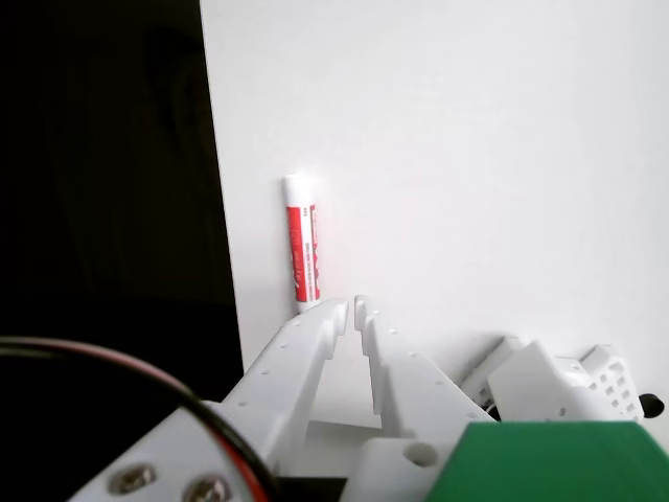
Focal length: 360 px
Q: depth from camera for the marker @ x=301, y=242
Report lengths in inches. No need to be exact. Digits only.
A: 8
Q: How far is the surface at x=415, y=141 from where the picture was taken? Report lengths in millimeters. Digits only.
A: 203
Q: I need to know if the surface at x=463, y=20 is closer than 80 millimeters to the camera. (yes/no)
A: no
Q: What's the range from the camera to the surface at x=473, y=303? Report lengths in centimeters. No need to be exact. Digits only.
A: 23
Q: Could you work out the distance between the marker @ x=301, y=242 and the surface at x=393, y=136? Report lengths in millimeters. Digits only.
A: 79
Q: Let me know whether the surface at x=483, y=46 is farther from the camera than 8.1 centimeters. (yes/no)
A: yes
